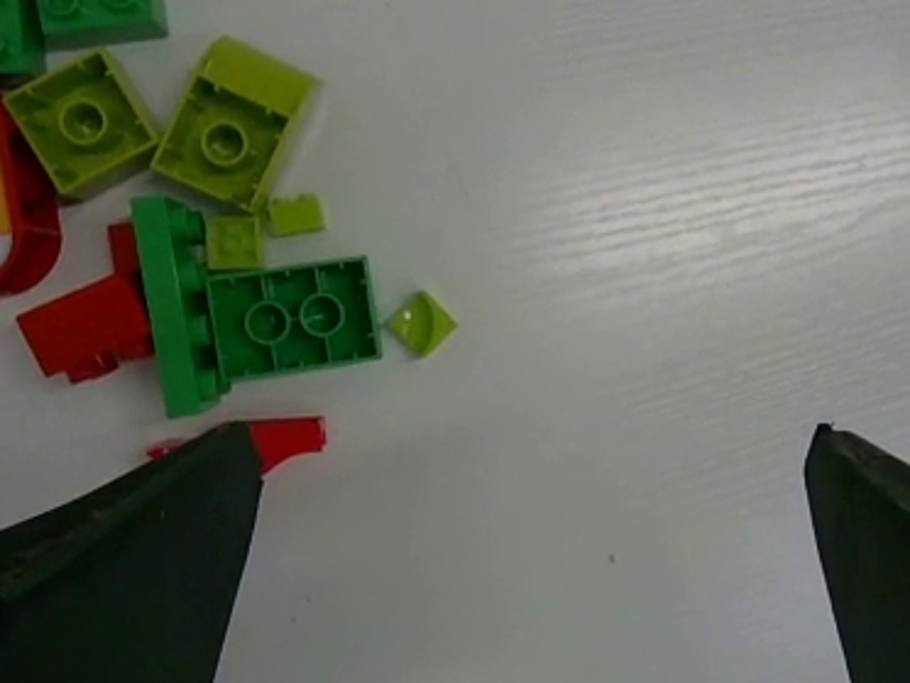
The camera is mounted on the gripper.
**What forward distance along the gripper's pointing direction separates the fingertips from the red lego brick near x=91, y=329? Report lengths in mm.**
Only counting the approach direction, the red lego brick near x=91, y=329 is forward of the fingertip plane by 91 millimetres.

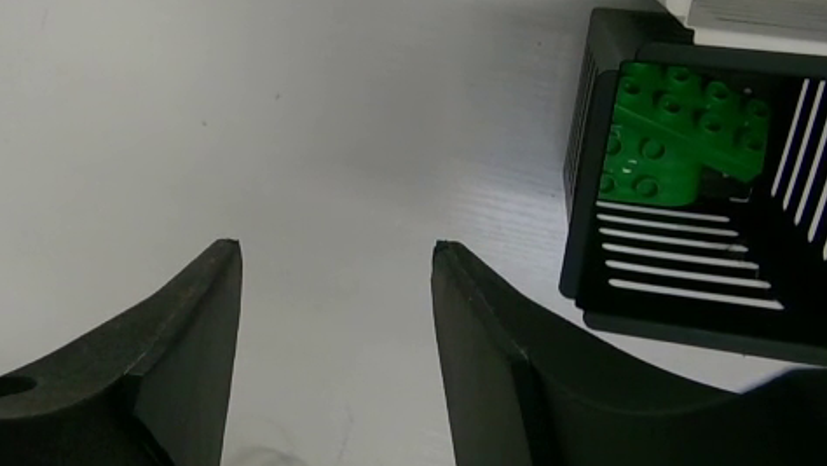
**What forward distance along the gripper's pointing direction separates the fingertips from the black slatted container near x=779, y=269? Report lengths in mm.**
Only counting the approach direction, the black slatted container near x=779, y=269 is forward of the fingertip plane by 36 millimetres.

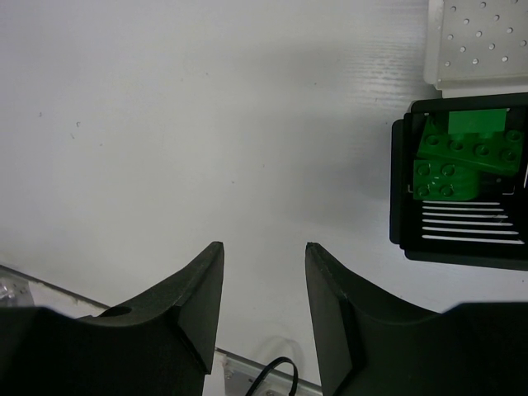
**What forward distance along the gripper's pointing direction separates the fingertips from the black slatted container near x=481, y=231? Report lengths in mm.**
Only counting the approach direction, the black slatted container near x=481, y=231 is forward of the fingertip plane by 29 millimetres.

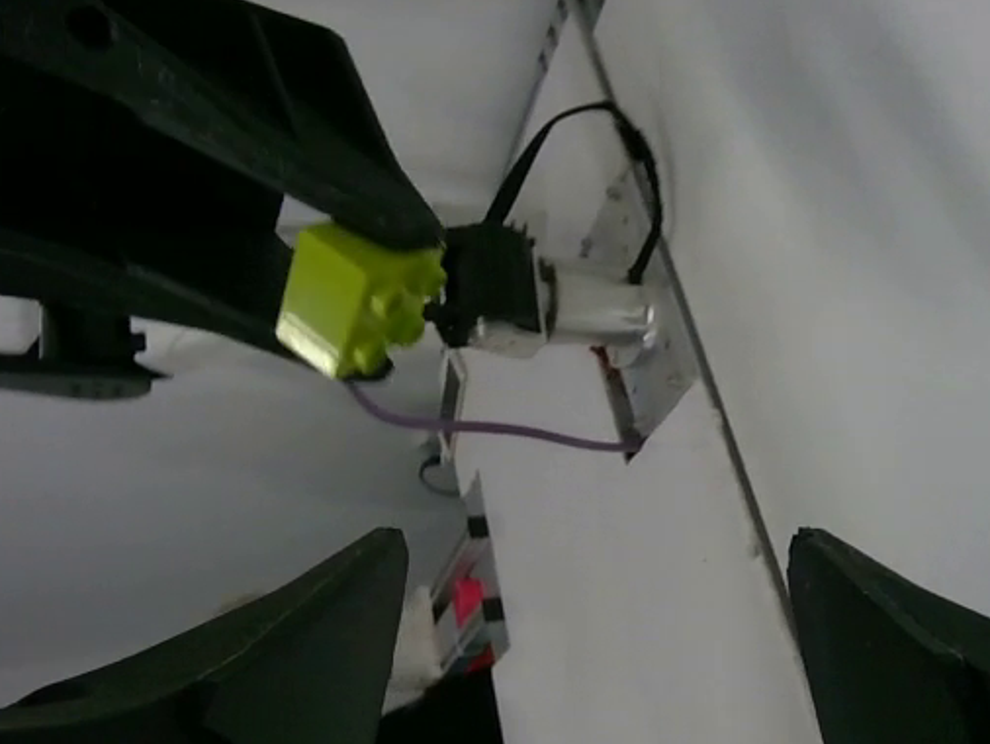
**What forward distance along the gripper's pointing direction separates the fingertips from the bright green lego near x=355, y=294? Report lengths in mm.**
Only counting the approach direction, the bright green lego near x=355, y=294 is forward of the fingertip plane by 55 millimetres.

